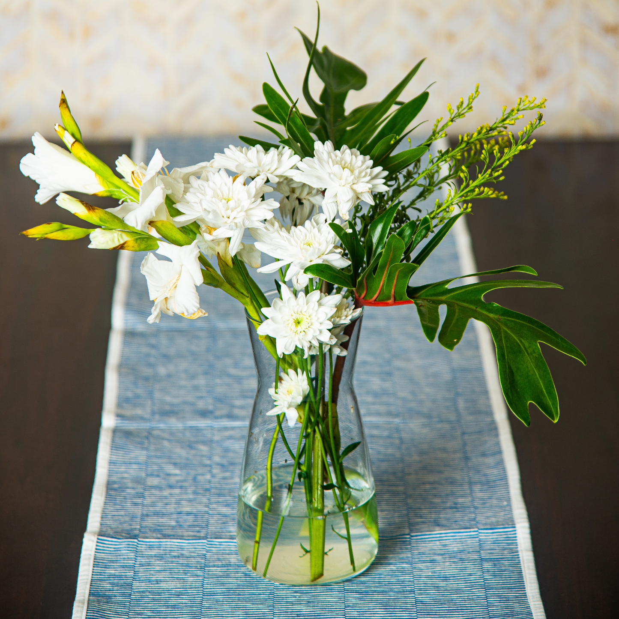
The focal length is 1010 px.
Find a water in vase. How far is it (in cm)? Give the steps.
Pixel: (300, 527)
Endpoints: (237, 522), (378, 536)
Span in pixels = √((378 - 237)² + (536 - 522)²) = 142 px
Real span ≈ 11.3 cm
Distance from the camera = focal length · real span / span in pixels = 1010 · 11.3 / 142 = 80.4 cm
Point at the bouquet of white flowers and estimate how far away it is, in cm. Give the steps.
Pixel: (311, 279)
Endpoints: (264, 85), (372, 557)
Span in pixels = √((372 - 264)² + (557 - 85)²) = 484 px
Real span ≈ 34.5 cm
Distance from the camera = focal length · real span / span in pixels = 1010 · 34.5 / 484 = 72.0 cm
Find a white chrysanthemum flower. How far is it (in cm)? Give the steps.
Pixel: (226, 207)
Endpoints: (176, 205), (278, 207)
Span in pixels = √((278 - 176)² + (207 - 205)²) = 102 px
Real span ≈ 6.7 cm
Distance from the camera = focal length · real span / span in pixels = 1010 · 6.7 / 102 = 66.3 cm
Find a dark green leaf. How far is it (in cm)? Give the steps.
Pixel: (505, 336)
Endpoints: (436, 282), (558, 403)
Span in pixels = √((558 - 436)² + (403 - 282)²) = 172 px
Real span ≈ 12.3 cm
Distance from the camera = focal length · real span / span in pixels = 1010 · 12.3 / 172 = 72.2 cm
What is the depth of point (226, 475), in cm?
97.3
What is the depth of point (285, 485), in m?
0.794
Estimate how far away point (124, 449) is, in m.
0.989
